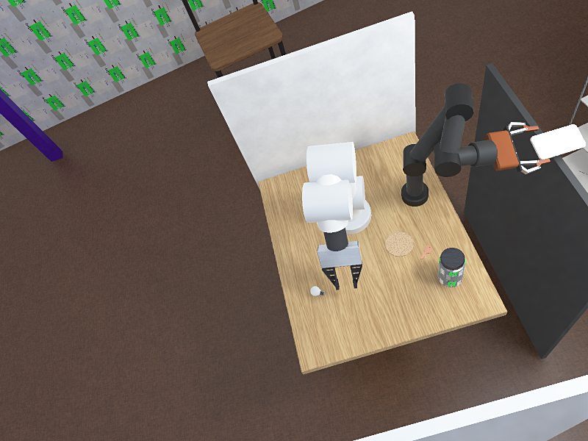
Tell me the distance from the camera to the coaster at (399, 244). Report lengths in meters. Leave out the unit.
1.46
Camera distance of the jar at (451, 267)? Report lengths in meters. Leave out the unit.
1.25
Which has the larger distance to the camera, the phone at (558, 142) or the spot at pixel (475, 192)?
spot at pixel (475, 192)
What's the distance between the coaster at (399, 244) and the phone at (558, 142)? Report lengths in meters. Leave out the unit.
0.52
How long would a straight line from the jar at (451, 267) to the spot at pixel (233, 216) be? Report lengths in meters. Leave out the unit.
1.53
closer to camera: the spot at pixel (233, 216) or the spot at pixel (168, 359)?
spot at pixel (168, 359)
